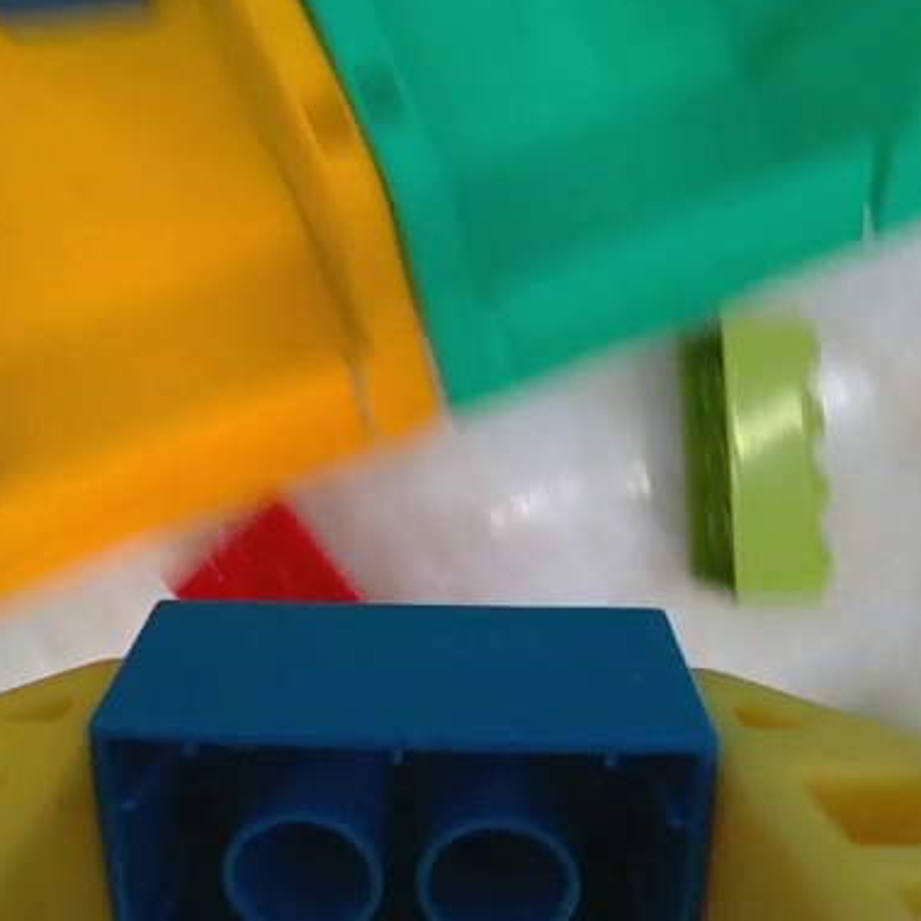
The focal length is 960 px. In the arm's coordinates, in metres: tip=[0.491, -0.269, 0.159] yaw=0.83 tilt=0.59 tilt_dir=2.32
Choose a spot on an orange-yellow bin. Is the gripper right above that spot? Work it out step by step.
Orange-yellow bin: pixel (49, 283)
Where the gripper would land: (405, 714)
Offset right in the image ≈ -0.081 m
Offset up in the image ≈ 0.072 m
Image right, in the arm's axes = (cos(yaw), sin(yaw)) = (cos(0.83), sin(0.83)) = (0.675, 0.738)
Image up, in the arm's axes = (-sin(yaw), cos(yaw)) = (-0.738, 0.675)
Move = offset right × image right + offset up × image up = -0.081 × (0.675, 0.738) + 0.072 × (-0.738, 0.675) = (-0.108, -0.011) m
Goal = tip + move = (0.491, -0.269) + (-0.108, -0.011) = (0.383, -0.280) m
Length of the move = √((-0.108)² + (-0.011)²) = 0.109 m
Lined up (within 0.02 m)? 0.109 ≥ 0.02, so no
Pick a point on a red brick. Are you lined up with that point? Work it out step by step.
Red brick: pixel (268, 557)
Where the gripper would land: (405, 714)
Offset right in the image ≈ -0.024 m
Offset up in the image ≈ 0.007 m
Image right, in the arm's axes = (cos(yaw), sin(yaw)) = (cos(0.83), sin(0.83)) = (0.675, 0.738)
Image up, in the arm's axes = (-sin(yaw), cos(yaw)) = (-0.738, 0.675)
Move = offset right × image right + offset up × image up = -0.024 × (0.675, 0.738) + 0.007 × (-0.738, 0.675) = (-0.021, -0.013) m
Goal = tip + move = (0.491, -0.269) + (-0.021, -0.013) = (0.470, -0.282) m
Length of the move = √((-0.021)² + (-0.013)²) = 0.025 m
Lined up (within 0.02 m)? 0.025 ≥ 0.02, so no
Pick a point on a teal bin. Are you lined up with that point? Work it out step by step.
Teal bin: pixel (611, 42)
Where the gripper would land: (405, 714)
Offset right in the image ≈ 0.060 m
Offset up in the image ≈ 0.139 m
Image right, in the arm's axes = (cos(yaw), sin(yaw)) = (cos(0.83), sin(0.83)) = (0.675, 0.738)
Image up, in the arm's axes = (-sin(yaw), cos(yaw)) = (-0.738, 0.675)
Move = offset right × image right + offset up × image up = 0.060 × (0.675, 0.738) + 0.139 × (-0.738, 0.675) = (-0.062, 0.138) m
Goal = tip + move = (0.491, -0.269) + (-0.062, 0.138) = (0.429, -0.131) m
Length of the move = √((-0.062)² + 0.138²) = 0.151 m
Lined up (within 0.02 m)? 0.151 ≥ 0.02, so no
